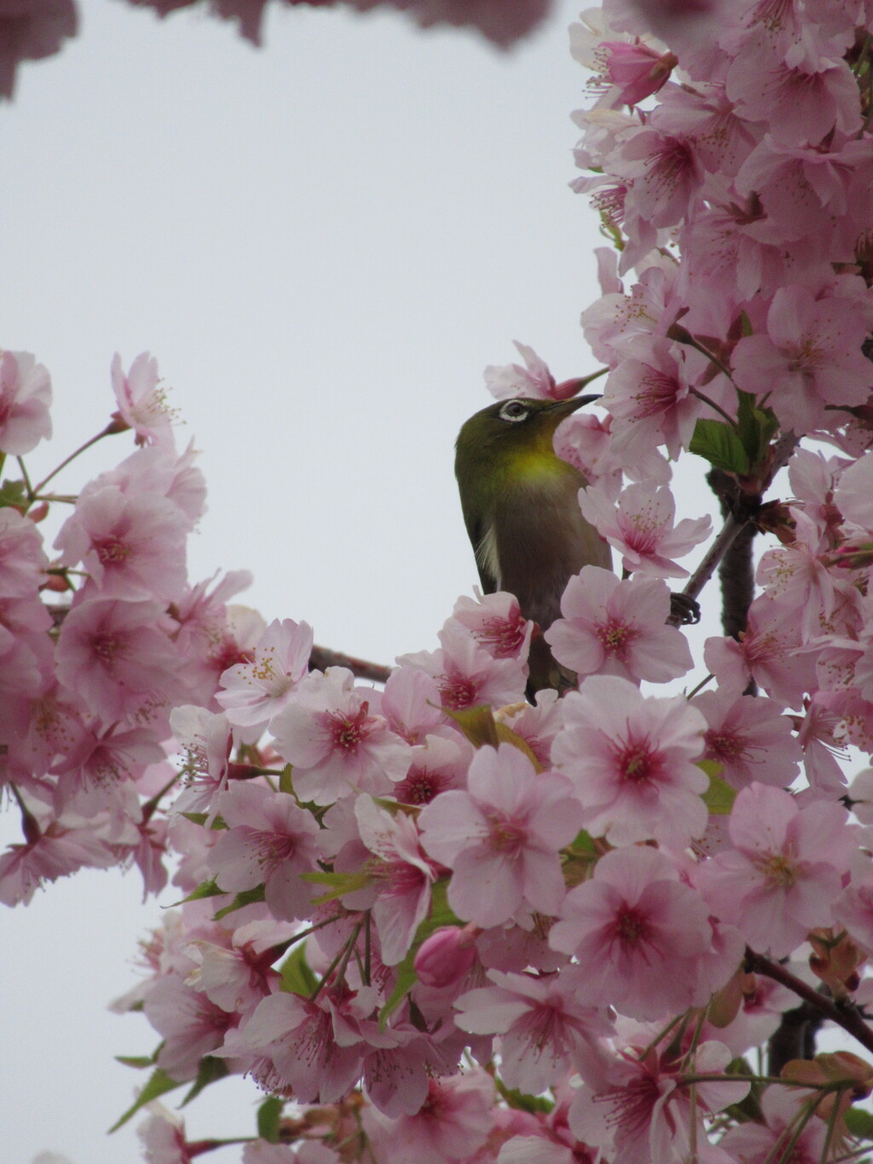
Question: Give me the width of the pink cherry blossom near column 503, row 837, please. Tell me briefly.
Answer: To fit around the pink cherry blossom near column 503, row 837, the fingers should spread 4.5cm.

